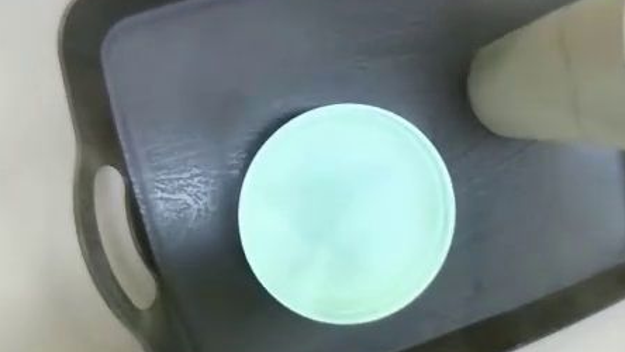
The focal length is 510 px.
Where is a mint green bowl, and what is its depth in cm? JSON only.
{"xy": [346, 203], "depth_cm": 26.4}
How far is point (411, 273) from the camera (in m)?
0.27
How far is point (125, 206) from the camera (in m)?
0.28
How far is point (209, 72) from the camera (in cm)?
27.8
